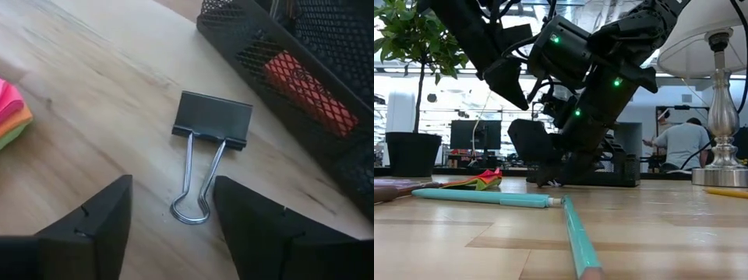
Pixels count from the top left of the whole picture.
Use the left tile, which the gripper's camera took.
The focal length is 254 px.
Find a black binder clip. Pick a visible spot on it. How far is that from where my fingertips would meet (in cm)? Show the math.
Where the fingertips would meet: pixel (174, 184), depth: about 10.9 cm
Black binder clip: pixel (210, 121), depth: about 11.7 cm
Forward = object depth - fingertip depth = 11.7 - 10.9 = 0.8 cm
Right of the fingertips: about 1.7 cm
Down from the fingertips: about -2.8 cm
Distance = sqrt(forward^2 + right^2 + down^2) = sqrt(0.8^2 + 1.7^2 + (-2.8)^2) = 3.4 cm
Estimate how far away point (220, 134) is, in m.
0.115
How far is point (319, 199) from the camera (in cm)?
11.0
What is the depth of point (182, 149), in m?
0.120
